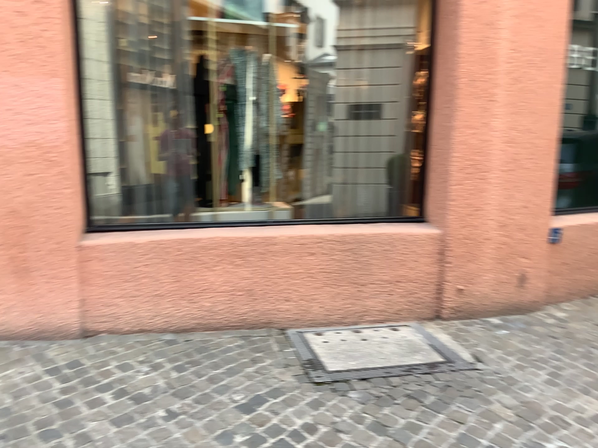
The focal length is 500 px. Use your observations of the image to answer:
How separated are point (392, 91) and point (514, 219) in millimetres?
1280

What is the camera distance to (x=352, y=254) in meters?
3.34

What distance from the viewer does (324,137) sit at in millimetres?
3629

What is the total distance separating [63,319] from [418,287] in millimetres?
2304

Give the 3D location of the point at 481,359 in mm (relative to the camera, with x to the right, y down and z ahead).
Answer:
(1105, 799, 2928)

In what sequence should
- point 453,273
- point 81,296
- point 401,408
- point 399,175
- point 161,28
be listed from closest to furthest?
point 401,408, point 81,296, point 161,28, point 453,273, point 399,175

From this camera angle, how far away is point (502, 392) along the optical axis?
101 inches

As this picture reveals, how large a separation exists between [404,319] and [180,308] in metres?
1.54

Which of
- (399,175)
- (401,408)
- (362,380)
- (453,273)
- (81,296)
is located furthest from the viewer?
(399,175)

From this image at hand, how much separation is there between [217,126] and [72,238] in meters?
1.33

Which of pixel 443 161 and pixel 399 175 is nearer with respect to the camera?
pixel 443 161

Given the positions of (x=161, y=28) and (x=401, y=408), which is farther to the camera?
(x=161, y=28)

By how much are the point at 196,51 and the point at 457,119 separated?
1.85m

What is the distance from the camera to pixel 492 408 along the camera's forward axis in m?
2.42

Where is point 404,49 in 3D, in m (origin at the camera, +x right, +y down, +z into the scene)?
(0.82, -1.30, 3.68)

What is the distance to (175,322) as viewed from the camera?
3.13m

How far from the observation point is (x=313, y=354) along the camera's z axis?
9.45ft

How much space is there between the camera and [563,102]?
137 inches

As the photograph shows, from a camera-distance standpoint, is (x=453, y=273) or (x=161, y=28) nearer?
(x=161, y=28)

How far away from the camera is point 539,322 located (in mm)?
3531

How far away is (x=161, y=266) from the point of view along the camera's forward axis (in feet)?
10.1

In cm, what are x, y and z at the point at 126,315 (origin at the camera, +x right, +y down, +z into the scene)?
(-103, 56, 305)

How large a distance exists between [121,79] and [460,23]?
7.31 ft
